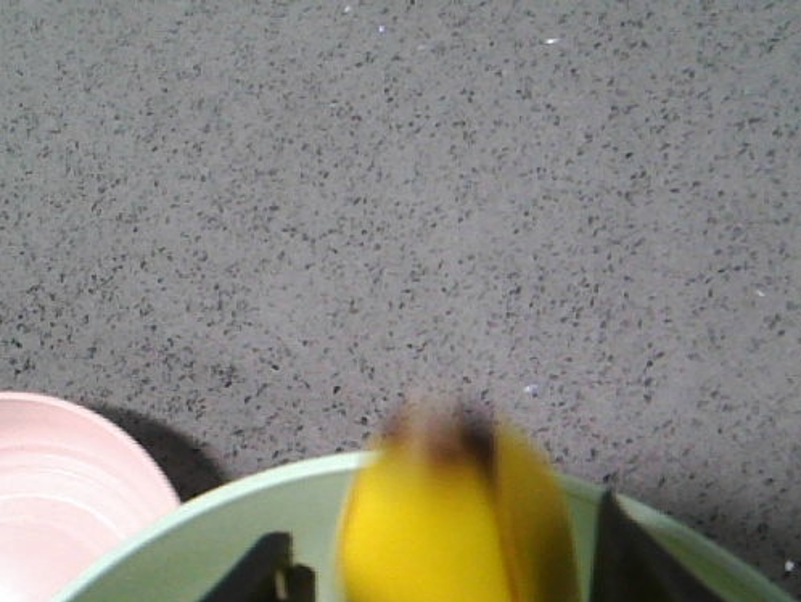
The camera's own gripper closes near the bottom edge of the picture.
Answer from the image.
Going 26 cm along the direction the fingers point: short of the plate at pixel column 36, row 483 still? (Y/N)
N

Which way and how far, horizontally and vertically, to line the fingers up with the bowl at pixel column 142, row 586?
6.5 cm left; 3.1 cm down

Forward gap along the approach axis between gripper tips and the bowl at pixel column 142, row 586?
~4.3 cm

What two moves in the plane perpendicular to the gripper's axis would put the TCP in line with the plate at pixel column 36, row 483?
14.3 cm left; 6.6 cm down

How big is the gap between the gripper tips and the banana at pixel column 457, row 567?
~0.3 cm

